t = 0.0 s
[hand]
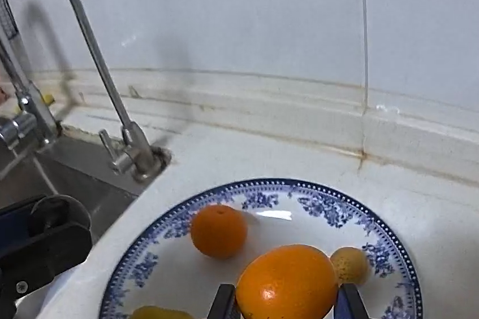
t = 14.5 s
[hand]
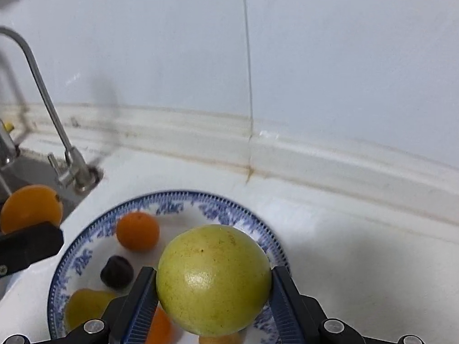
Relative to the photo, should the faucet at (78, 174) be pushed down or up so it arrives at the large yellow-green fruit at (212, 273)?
down
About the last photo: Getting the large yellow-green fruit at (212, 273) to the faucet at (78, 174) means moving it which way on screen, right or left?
left
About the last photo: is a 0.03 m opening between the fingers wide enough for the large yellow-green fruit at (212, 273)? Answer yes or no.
no
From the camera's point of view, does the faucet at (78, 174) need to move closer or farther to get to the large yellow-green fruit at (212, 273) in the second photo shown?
closer
